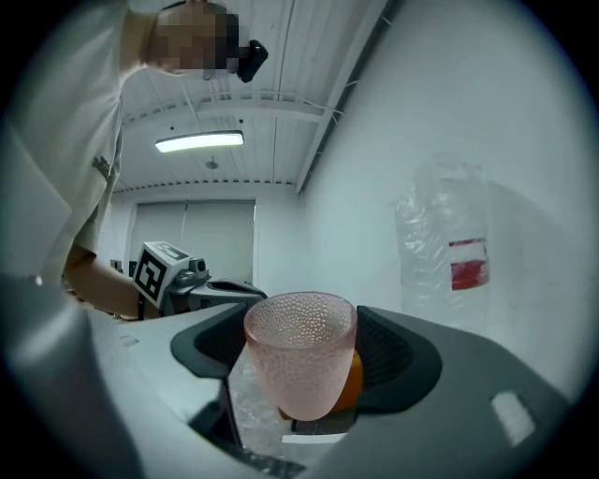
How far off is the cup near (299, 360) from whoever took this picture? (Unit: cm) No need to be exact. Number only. 6
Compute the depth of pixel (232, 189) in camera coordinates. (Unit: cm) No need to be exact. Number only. 303
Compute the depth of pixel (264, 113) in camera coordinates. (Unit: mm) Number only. 1270
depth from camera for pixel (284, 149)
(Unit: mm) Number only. 2147
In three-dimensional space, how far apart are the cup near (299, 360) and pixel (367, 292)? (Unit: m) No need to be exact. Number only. 1.09
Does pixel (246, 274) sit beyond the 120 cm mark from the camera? Yep.
